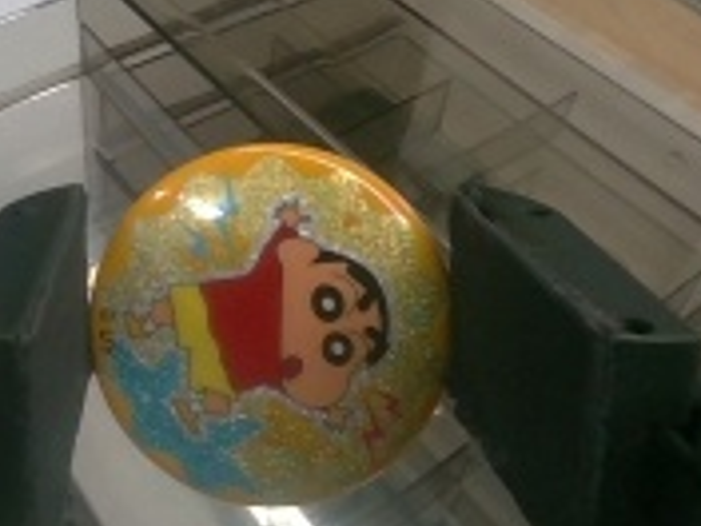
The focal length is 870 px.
Question: Taking the cartoon ball located at 268,320 as the reference, how far behind it is the spot at 535,1 in depth?
Answer: 0.176 m

Question: Taking the spot at 288,372 as the reference, how far behind it is the spot at 233,109 in depth?
Answer: 0.096 m

Question: What depth would a depth sensor at the camera report for the spot at 137,344?
Answer: 0.086 m

Question: How much distance separates the camera from the spot at 292,284?
Answer: 0.086 m

Question: So how far is the spot at 288,372 from the spot at 292,284?
Answer: 0.009 m

